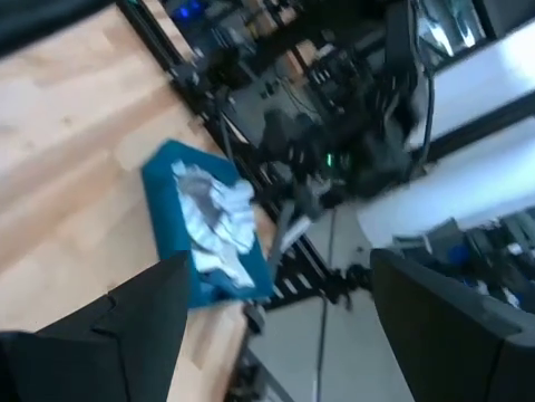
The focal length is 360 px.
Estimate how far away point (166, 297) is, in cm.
8.2
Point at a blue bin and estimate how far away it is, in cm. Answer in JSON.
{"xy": [172, 235], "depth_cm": 51.2}
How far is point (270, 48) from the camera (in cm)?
69.9
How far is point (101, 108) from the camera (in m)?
0.556
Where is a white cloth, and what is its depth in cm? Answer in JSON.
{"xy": [219, 213], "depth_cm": 57.4}
